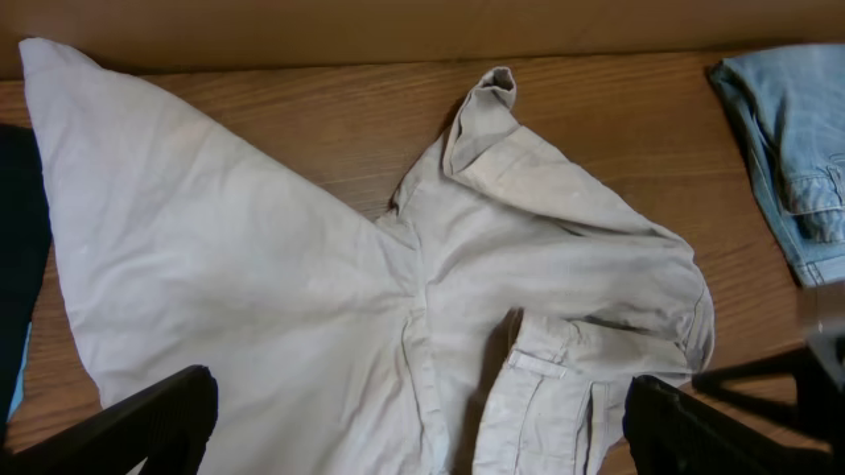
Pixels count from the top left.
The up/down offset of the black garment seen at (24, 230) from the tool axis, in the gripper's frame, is 6.7 centimeters down.
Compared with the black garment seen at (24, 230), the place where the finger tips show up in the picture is lower.
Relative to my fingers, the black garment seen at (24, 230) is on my left.
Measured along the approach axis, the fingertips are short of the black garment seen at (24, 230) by 22.6 centimeters.
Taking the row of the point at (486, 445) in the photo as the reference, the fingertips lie above it.
